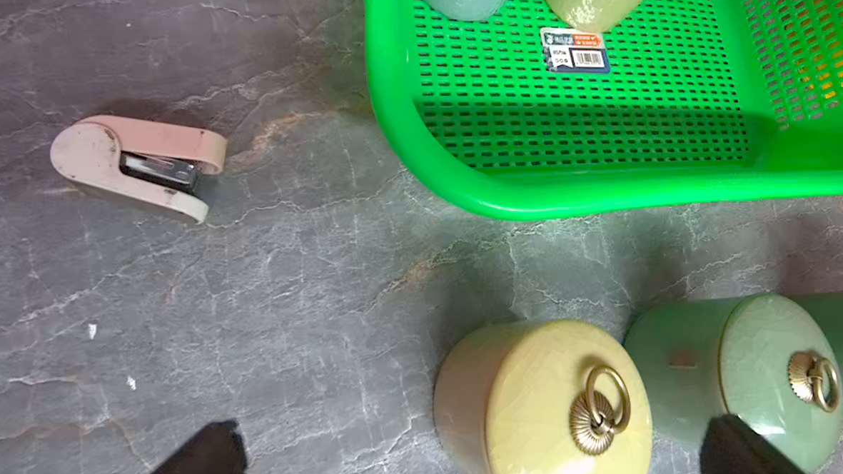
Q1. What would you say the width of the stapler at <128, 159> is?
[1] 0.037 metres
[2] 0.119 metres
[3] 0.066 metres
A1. [1]

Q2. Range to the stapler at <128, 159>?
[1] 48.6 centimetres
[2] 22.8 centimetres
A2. [2]

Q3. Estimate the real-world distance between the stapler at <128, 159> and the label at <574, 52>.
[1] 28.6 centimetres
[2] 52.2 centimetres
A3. [1]

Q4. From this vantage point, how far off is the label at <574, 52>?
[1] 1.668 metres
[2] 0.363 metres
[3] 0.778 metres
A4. [2]

